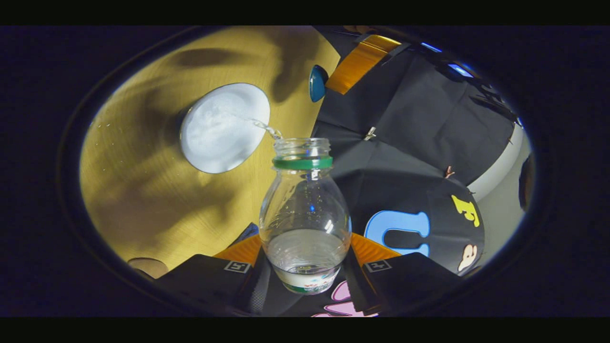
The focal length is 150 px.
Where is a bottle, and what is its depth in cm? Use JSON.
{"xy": [306, 223], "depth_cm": 8.8}
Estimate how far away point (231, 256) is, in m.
0.089
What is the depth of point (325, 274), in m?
0.093
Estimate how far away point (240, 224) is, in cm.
29.4
